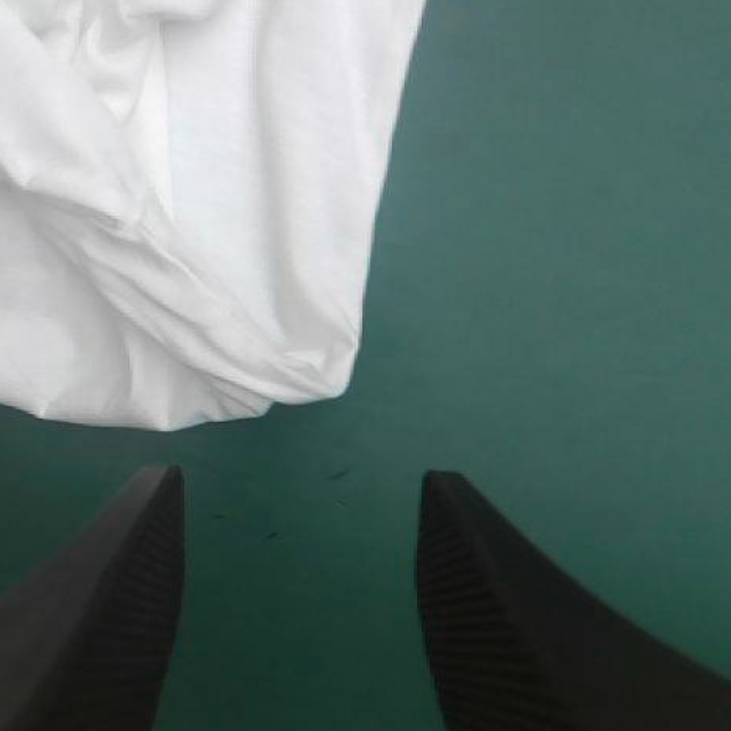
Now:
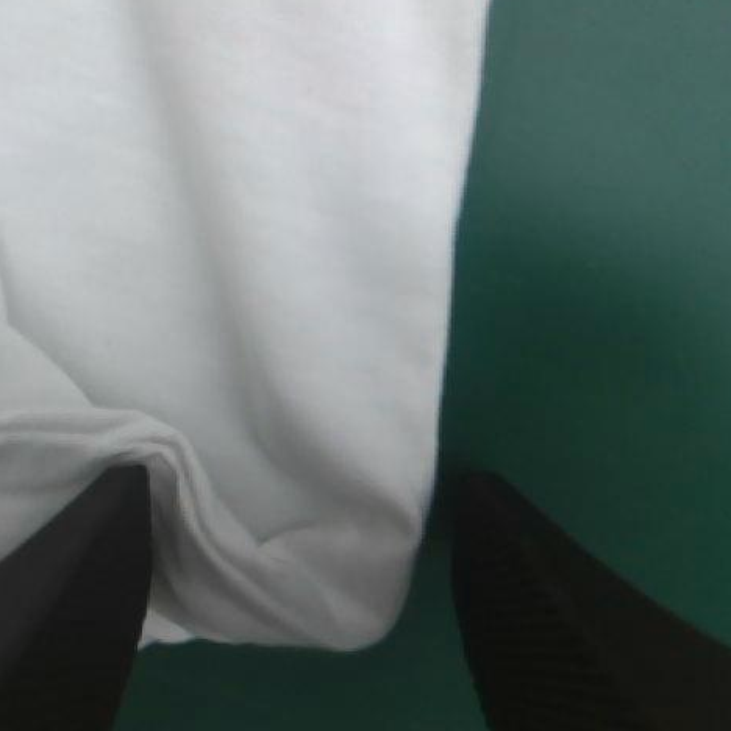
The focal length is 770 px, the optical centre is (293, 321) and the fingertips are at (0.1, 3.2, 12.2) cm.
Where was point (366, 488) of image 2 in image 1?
[329, 321]
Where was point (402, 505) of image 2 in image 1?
[347, 333]
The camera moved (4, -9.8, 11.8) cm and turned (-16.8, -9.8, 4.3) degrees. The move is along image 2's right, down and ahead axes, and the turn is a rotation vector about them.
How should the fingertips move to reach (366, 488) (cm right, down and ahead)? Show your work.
In image 1: (329, 321)
Lens distortion: small
With the camera's turn undone = (329, 321) rotated by (16.8, 9.8, -4.3) degrees = (460, 77)
Parallax in y = 77 − 488 = -411 px
Pixels from centre = 77 − 321 = -244 px
Depth = (focal length × move down − pixels from centre × move ahead) / parallax = (770 × (-9.8) − (-244) × 11.8) / (-411) = (-7546 − (-2879.2)) / (-411) = -4666.8 / (-411) = 11.4 cm
Right of the camera = (x − centre x) × depth / focal length = (366 − 293) × 11.4 / 770 = 1.1 cm
Down from the camera = (y − centre y) × depth / focal length = (488 − 321) × 11.4 / 770 = 2.5 cm
From the fingertips = (right, down, depth) − fingertips = (1.1, 2.5, 11.4) − (0.1, 3.2, 12.2) = (1.0, -0.7, -0.8) cm
Between the fingers? maybe
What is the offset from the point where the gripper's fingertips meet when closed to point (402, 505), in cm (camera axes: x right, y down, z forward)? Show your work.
In image 1: (347, 333)
Lens distortion: small
With the camera's turn undone = (347, 333) rotated by (16.8, 9.8, -4.3) degrees = (480, 89)
Parallax in y = 89 − 505 = -416 px
Pixels from centre = 89 − 321 = -232 px
Depth = (focal length × move down − pixels from centre × move ahead) / parallax = (770 × (-9.8) − (-232) × 11.8) / (-416) = (-7546 − (-2737.6)) / (-416) = -4808.4 / (-416) = 11.6 cm
Right of the camera = (x − centre x) × depth / focal length = (402 − 293) × 11.6 / 770 = 1.6 cm
Down from the camera = (y − centre y) × depth / focal length = (505 − 321) × 11.6 / 770 = 2.8 cm
From the fingertips = (right, down, depth) − fingertips = (1.6, 2.8, 11.6) − (0.1, 3.2, 12.2) = (1.5, -0.4, -0.6) cm
Between the fingers? yes
